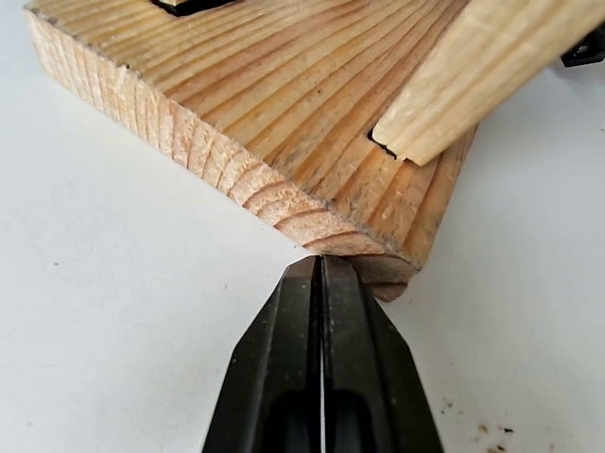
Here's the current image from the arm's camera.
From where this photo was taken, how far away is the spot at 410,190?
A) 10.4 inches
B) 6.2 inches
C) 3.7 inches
C)
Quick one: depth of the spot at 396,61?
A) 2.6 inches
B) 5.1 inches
B)
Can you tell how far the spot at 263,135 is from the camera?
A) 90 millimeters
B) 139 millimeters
A)
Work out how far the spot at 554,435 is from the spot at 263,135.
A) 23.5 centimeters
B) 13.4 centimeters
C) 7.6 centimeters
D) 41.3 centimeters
B)
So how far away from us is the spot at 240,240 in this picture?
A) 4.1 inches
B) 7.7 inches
A)
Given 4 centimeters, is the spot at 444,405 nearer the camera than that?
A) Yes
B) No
B)
